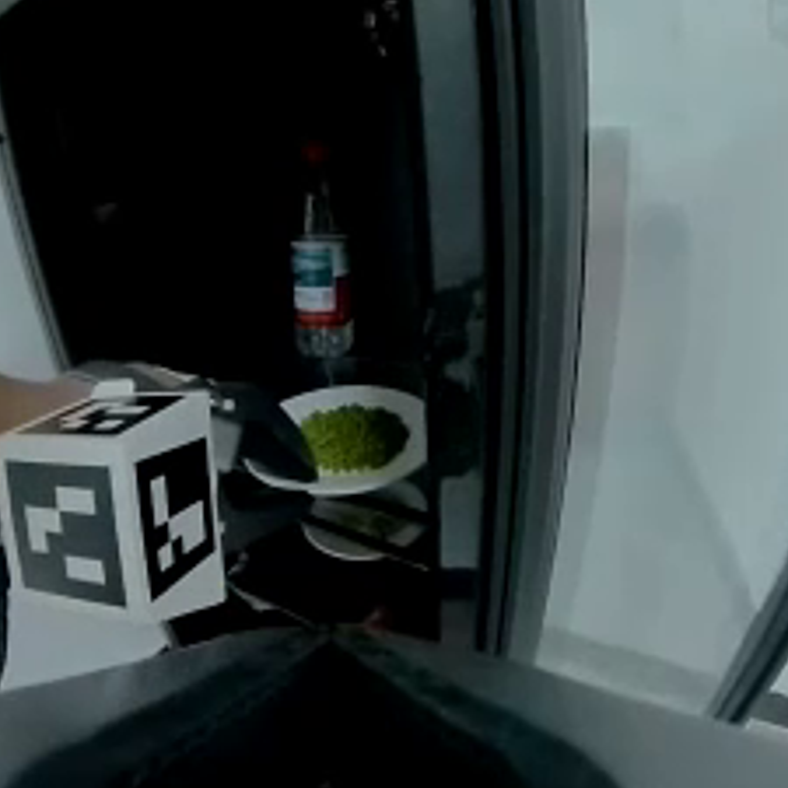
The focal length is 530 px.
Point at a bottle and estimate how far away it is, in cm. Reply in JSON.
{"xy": [316, 253], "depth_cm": 52.2}
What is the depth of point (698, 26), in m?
0.317
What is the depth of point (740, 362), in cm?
37.4
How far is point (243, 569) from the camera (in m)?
0.573
